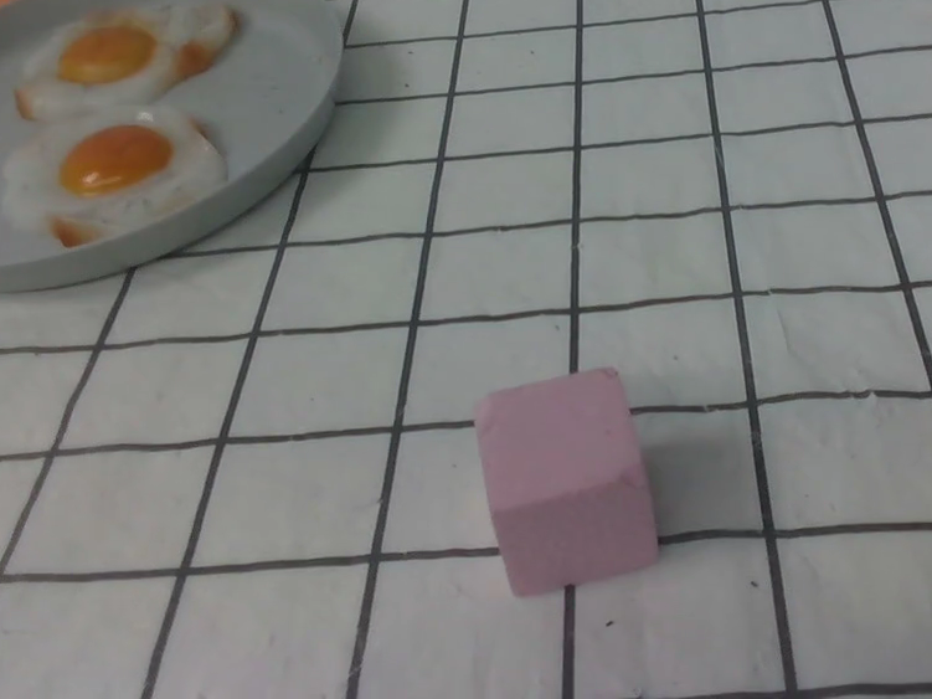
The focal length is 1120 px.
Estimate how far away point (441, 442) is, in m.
0.301
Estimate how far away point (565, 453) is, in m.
0.246
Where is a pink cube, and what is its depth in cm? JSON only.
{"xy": [566, 481], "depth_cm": 24.1}
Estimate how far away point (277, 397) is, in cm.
32.0
